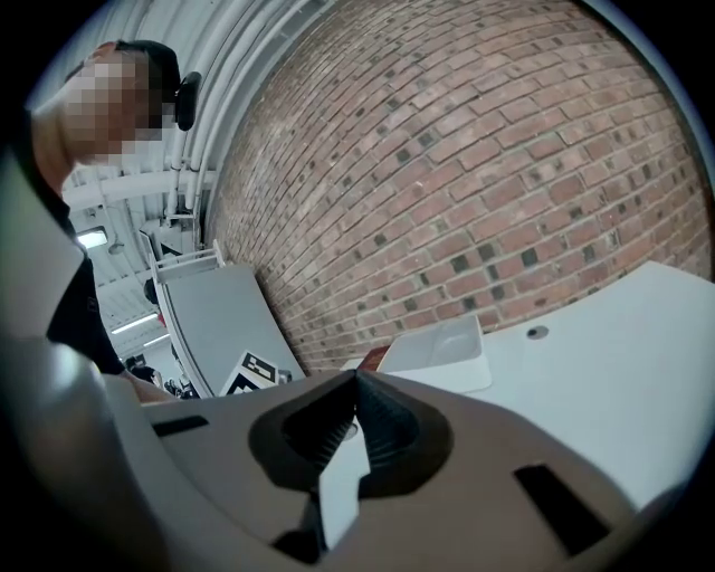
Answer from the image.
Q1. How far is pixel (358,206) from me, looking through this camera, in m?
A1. 0.534 meters

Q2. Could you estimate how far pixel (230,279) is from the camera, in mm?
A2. 822 millimeters

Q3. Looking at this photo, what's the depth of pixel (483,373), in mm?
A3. 257 millimeters

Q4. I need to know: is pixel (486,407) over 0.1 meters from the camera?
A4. no

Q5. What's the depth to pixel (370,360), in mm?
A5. 578 millimeters

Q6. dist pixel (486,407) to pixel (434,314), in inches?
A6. 19.0 inches

